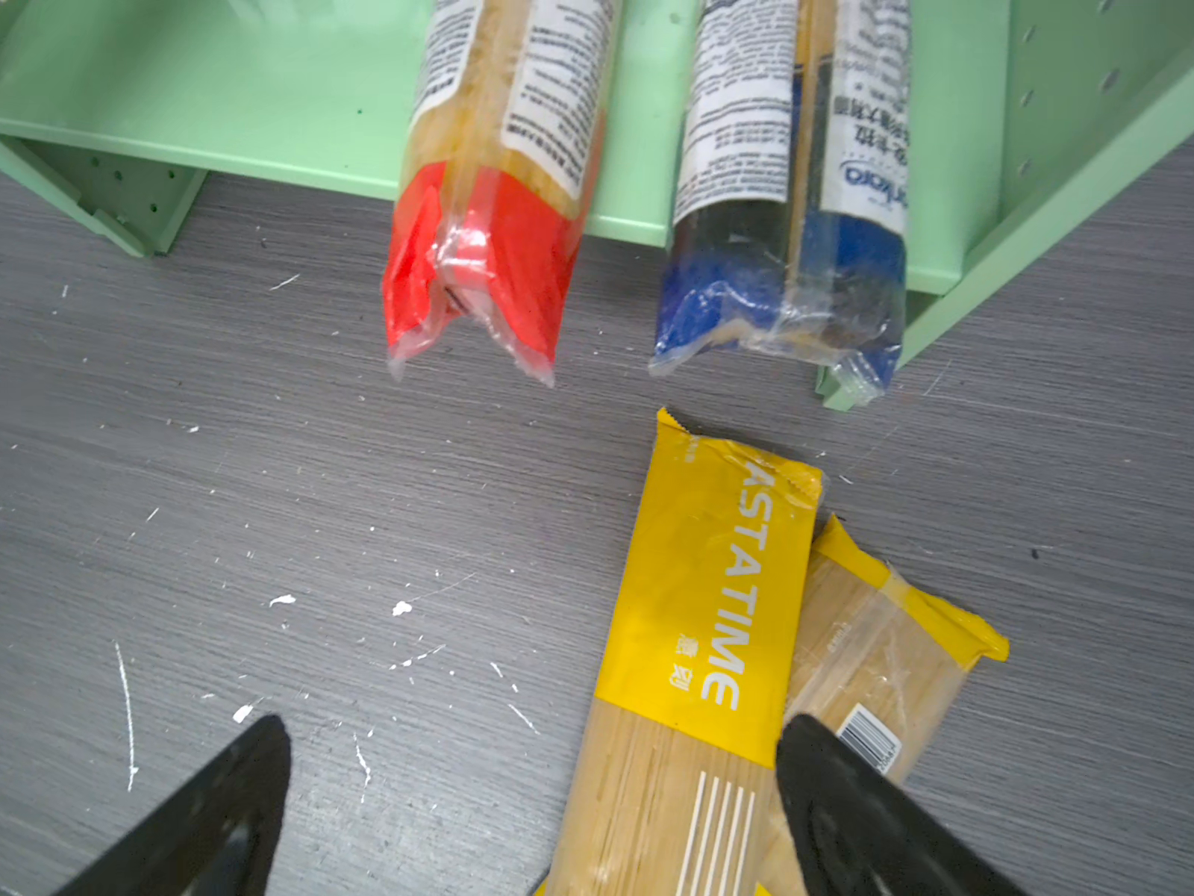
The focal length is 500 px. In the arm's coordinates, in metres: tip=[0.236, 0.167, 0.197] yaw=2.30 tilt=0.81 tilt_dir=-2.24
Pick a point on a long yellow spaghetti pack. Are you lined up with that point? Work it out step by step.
Long yellow spaghetti pack: at (671, 791)
Going straight down, the gripper lands at: (595, 669)
Offset right in the picture: about 0.034 m
Offset up in the picture: about -0.042 m
Picture right, in the arm's axes = (cos(yaw), sin(yaw)) = (cos(2.30), sin(2.30)) = (-0.666, 0.746)
Picture up, in the arm's axes = (-sin(yaw), cos(yaw)) = (-0.746, -0.666)
Move = offset right * picture right + offset up * picture up = 0.034 * (-0.666, 0.746) + (-0.042) * (-0.746, -0.666) = (0.009, 0.053) m
Target = tip + move = (0.236, 0.167) + (0.009, 0.053) = (0.245, 0.220) m
Length of the move = sqrt(0.009^2 + 0.053^2) = 0.054 m
Lined up (within 0.02 m)? 0.054 >= 0.02, so no
